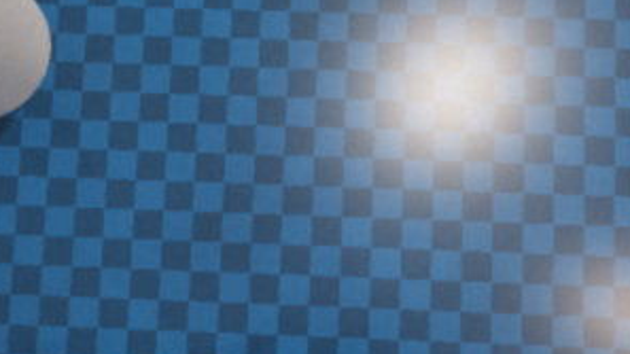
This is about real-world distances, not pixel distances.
distance from the point at column 378, row 49 to the point at column 109, row 229 is roughly 135 mm
distance from the point at column 293, row 225 to the point at column 495, row 191 is roughly 84 mm
distance from the point at column 39, row 219 to the point at column 368, row 232 is roughly 136 mm
